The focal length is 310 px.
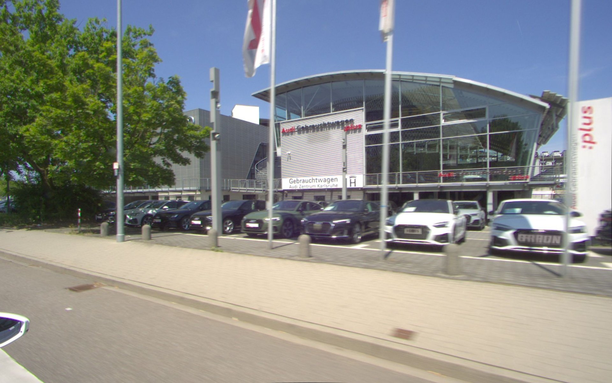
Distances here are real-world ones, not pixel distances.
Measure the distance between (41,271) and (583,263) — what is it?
38.4 feet

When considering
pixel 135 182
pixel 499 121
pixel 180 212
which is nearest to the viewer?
pixel 135 182

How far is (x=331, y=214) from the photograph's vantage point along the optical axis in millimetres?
9531

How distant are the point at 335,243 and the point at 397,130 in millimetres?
17386

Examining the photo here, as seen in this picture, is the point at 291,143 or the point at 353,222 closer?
the point at 353,222

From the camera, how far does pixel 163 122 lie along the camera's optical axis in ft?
38.6

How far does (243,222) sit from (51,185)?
589 inches

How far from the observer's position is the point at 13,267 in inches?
287

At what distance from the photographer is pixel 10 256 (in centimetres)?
863

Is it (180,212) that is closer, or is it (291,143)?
(180,212)

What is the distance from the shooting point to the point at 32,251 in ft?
28.2

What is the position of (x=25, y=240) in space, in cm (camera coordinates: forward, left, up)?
(1074, 966, -141)

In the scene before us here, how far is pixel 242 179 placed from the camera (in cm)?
4336

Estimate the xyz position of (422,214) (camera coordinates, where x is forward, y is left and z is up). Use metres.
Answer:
(8.76, -3.26, -0.45)

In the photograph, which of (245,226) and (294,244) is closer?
(294,244)

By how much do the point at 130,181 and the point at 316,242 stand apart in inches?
297

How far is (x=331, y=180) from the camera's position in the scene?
87.3ft

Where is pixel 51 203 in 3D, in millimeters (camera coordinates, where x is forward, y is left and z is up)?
(18064, 14707, -351)

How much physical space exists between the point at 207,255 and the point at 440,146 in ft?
67.0

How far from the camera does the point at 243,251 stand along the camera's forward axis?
25.3 feet

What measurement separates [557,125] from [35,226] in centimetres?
3084

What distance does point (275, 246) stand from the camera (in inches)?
346

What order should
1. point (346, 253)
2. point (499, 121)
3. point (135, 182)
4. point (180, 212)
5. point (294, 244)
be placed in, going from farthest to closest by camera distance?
point (499, 121)
point (180, 212)
point (135, 182)
point (294, 244)
point (346, 253)
